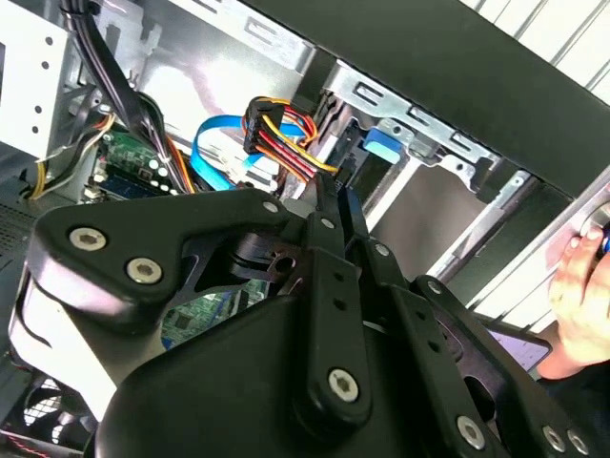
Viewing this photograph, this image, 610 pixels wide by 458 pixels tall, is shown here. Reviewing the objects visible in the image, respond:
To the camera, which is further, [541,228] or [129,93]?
[129,93]

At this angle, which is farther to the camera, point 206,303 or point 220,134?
point 206,303

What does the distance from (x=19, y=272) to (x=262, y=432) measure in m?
0.332

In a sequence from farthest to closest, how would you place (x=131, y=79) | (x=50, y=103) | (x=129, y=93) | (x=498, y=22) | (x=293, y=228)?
(x=498, y=22) > (x=131, y=79) > (x=129, y=93) > (x=50, y=103) > (x=293, y=228)

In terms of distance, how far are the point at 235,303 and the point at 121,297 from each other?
0.307m

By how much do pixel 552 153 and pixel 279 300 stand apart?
135 millimetres

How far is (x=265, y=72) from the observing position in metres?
0.304

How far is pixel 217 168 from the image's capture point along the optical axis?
0.955 ft

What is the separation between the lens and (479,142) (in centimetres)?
15.8

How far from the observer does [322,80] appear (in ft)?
0.479

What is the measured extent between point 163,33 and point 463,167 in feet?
0.819

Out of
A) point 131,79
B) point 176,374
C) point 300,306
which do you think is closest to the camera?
point 176,374

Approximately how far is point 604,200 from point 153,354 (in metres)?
0.423

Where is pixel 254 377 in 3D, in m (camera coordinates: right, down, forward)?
(-0.009, 0.028, 0.069)

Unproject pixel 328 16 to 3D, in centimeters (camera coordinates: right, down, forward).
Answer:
(0.9, -7.3, 13.2)

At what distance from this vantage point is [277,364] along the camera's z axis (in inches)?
2.91

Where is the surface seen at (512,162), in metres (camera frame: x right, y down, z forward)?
(0.089, -0.027, 0.160)

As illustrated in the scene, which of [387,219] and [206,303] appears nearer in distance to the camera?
[387,219]

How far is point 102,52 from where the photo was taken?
0.598ft

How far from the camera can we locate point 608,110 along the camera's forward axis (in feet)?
0.482

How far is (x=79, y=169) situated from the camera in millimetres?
341

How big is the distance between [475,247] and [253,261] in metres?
0.118

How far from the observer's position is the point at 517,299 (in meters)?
0.421
